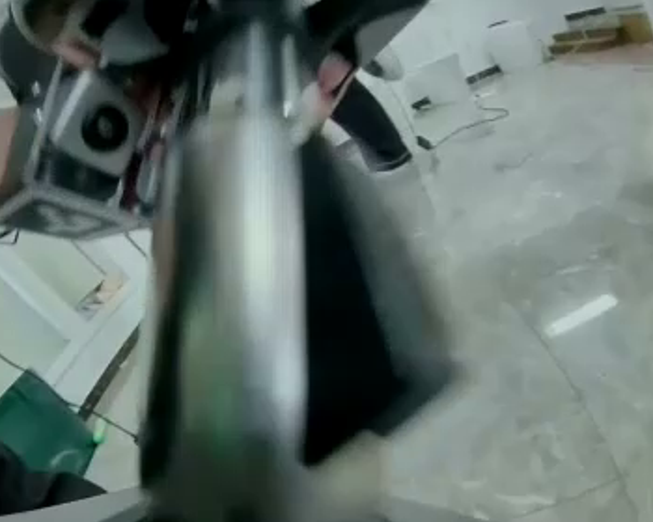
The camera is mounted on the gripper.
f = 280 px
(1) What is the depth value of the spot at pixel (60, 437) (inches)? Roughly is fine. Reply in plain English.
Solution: The spot at pixel (60, 437) sits 30 inches from the camera.
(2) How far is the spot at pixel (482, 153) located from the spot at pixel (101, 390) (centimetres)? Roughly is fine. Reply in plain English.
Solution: The spot at pixel (482, 153) and the spot at pixel (101, 390) sit about 279 centimetres from each other.
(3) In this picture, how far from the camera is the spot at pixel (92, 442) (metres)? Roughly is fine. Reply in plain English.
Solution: The spot at pixel (92, 442) lies at roughly 0.89 metres from the camera.
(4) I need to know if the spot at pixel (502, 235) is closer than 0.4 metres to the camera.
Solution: No.
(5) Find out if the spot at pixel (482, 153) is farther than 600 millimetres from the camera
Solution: Yes.
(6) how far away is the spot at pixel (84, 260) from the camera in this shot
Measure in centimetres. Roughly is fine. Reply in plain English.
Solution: The estimated depth of the spot at pixel (84, 260) from the camera is 195 centimetres.
